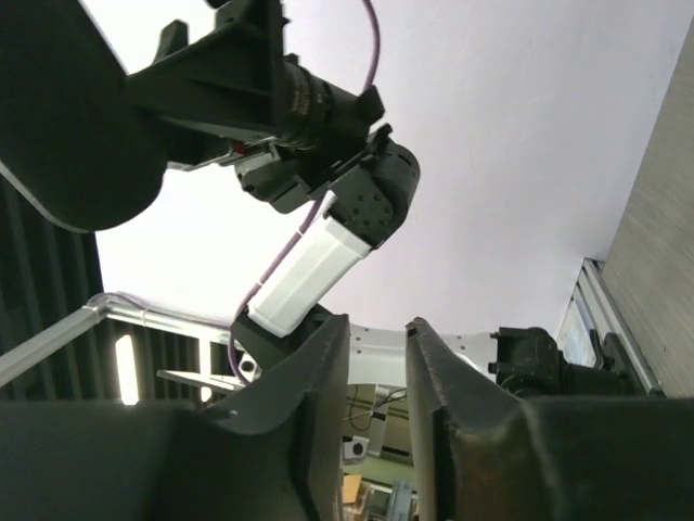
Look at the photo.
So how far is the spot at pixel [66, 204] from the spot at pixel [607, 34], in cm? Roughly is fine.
66
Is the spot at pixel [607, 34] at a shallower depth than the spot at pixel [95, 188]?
No.
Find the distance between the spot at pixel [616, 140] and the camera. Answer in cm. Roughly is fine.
65
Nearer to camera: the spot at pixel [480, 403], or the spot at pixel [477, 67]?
spot at pixel [480, 403]
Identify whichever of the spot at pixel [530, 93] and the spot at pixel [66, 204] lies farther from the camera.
spot at pixel [530, 93]
